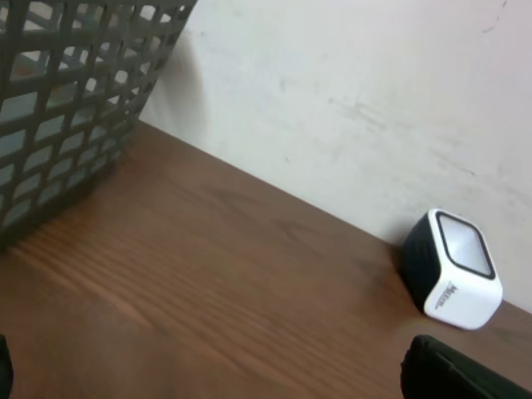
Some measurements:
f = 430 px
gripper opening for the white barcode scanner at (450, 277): 10.3 cm
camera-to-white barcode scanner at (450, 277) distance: 48.1 cm
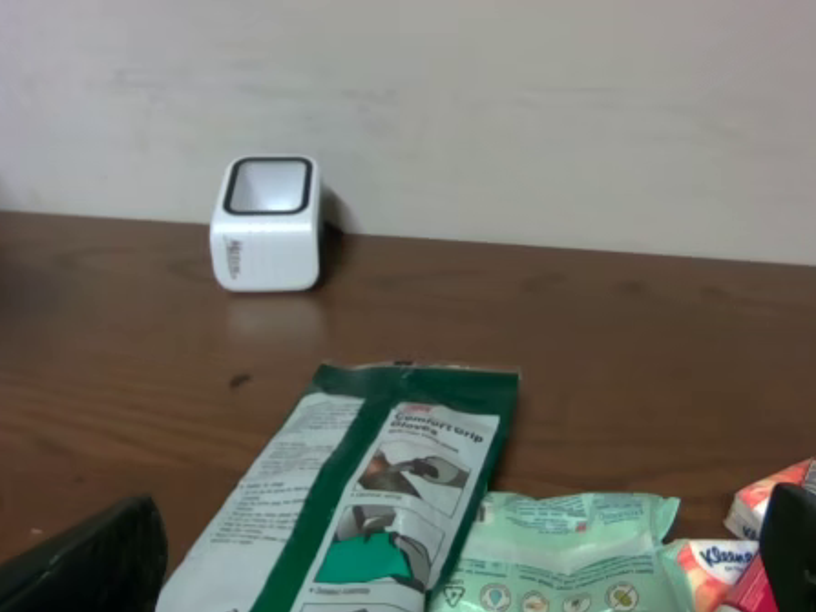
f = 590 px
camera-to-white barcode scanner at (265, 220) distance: 49.0 cm
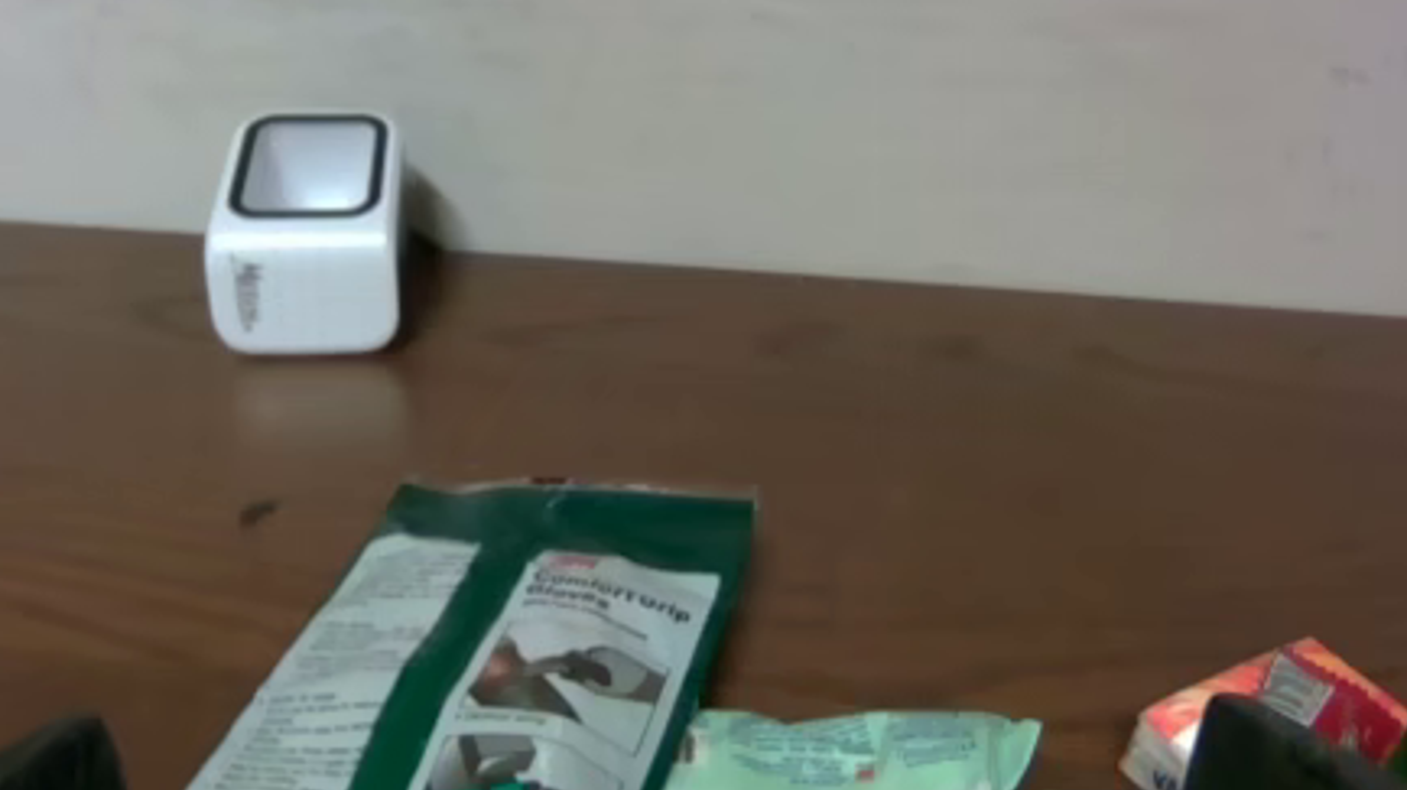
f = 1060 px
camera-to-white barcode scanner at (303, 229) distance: 48.9 cm
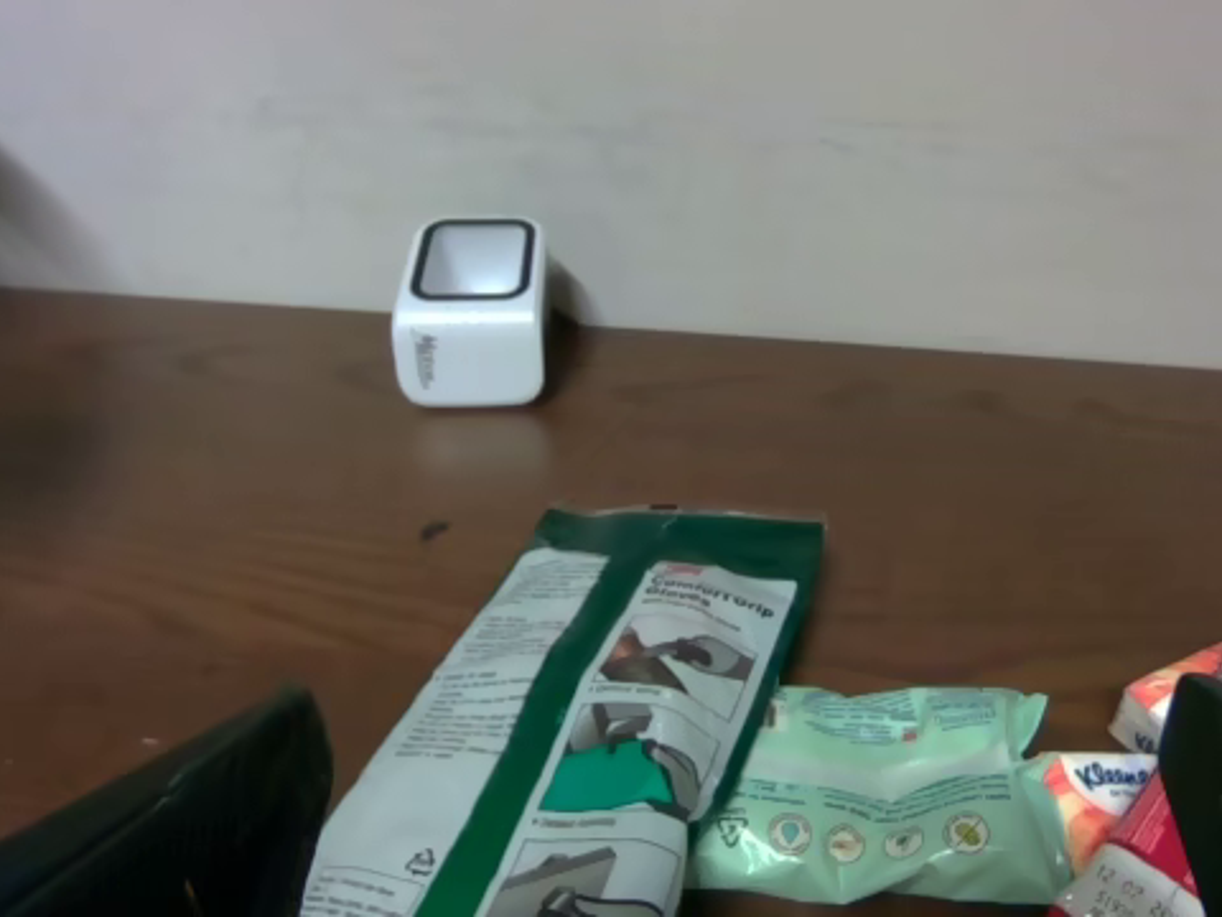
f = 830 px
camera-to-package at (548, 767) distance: 25.7 cm
